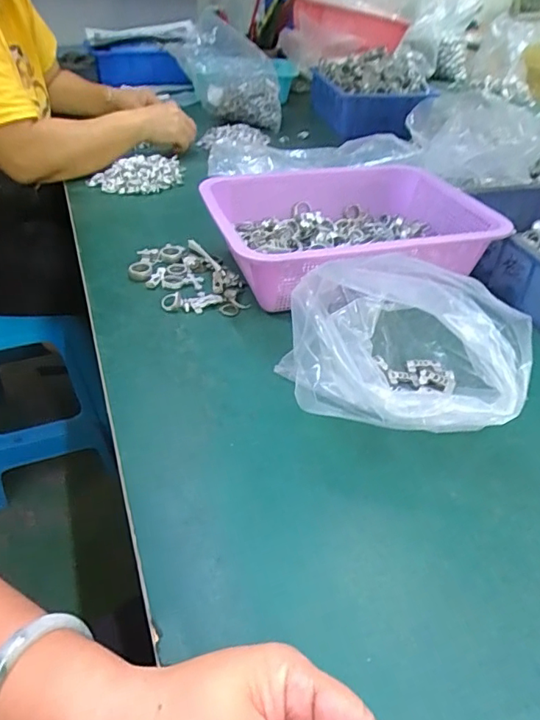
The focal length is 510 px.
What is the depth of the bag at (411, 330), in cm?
40.7
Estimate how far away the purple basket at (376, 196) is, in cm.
60.9
